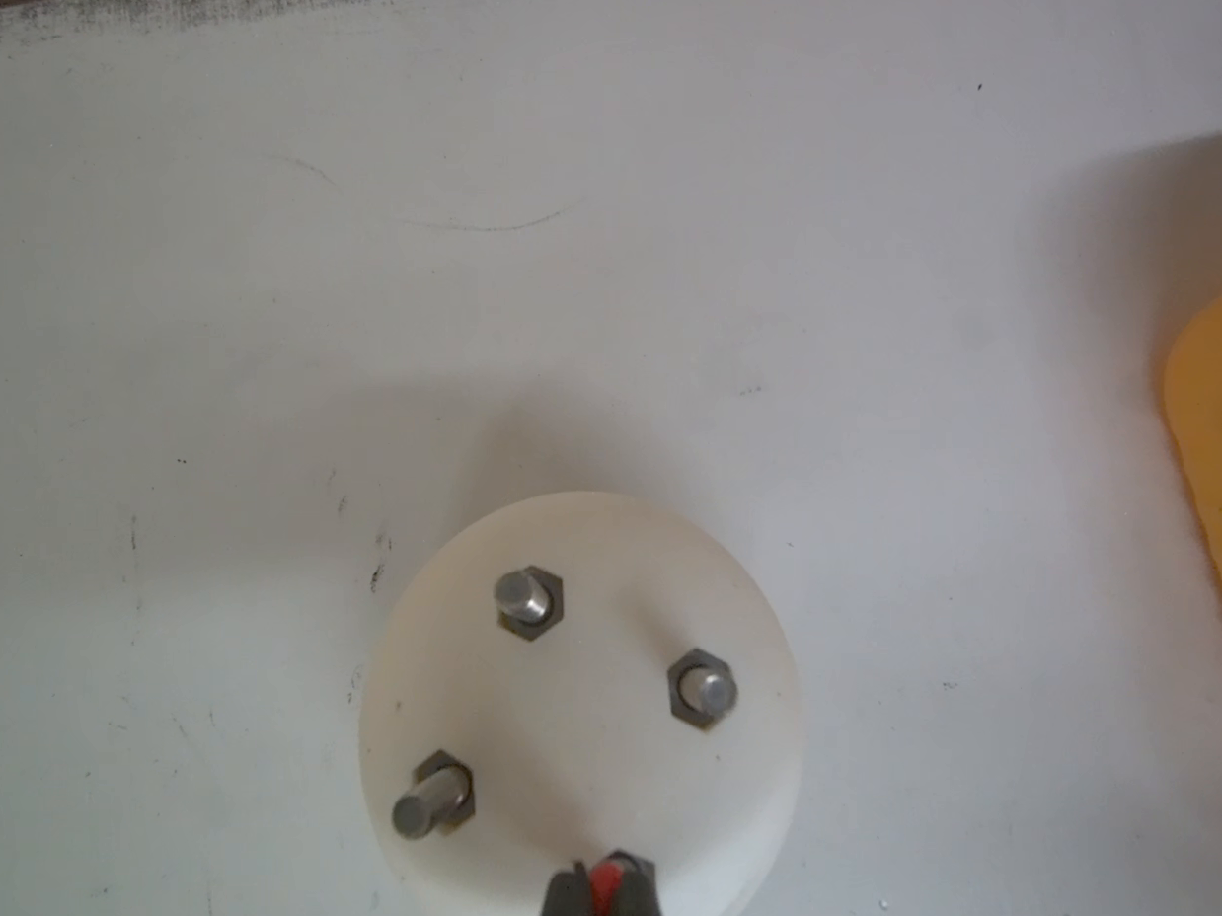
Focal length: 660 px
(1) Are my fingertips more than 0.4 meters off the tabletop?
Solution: No.
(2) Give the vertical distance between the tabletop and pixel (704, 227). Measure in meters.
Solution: Relative to the tabletop, the height of pixel (704, 227) is 0.000 meters.
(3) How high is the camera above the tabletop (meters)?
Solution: The camera is 0.250 meters above the tabletop.
